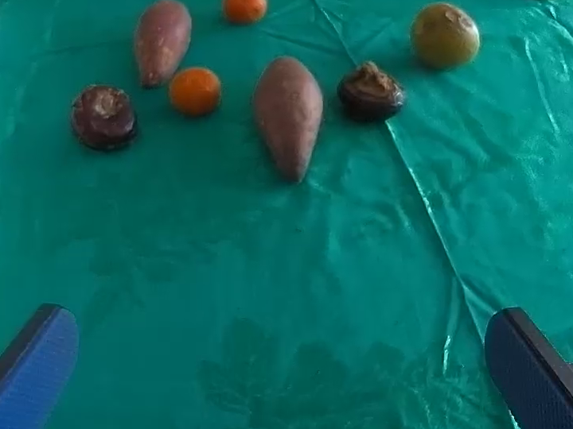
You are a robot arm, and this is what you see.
Query: The small orange at (194, 89) wider than 20 millimetres? (Y/N)
Result: Y
Query: In relation to the shrivelled dark fruit at (106, 125), is the small orange at (194, 89) right or left in the image?
Result: right
